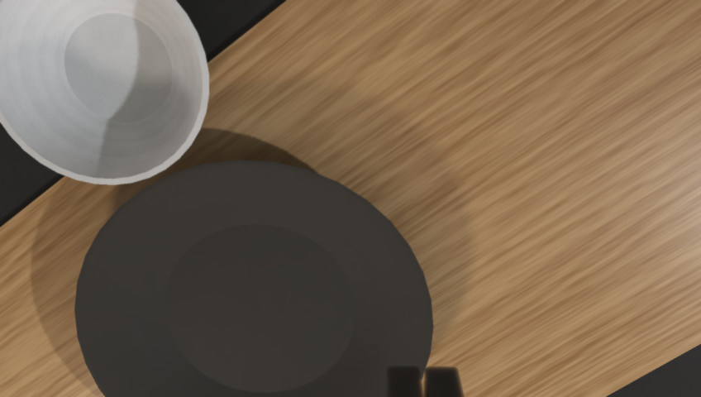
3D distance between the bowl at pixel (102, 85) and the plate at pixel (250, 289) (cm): 13.1
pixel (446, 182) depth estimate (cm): 30.7
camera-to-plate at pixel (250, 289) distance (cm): 32.3
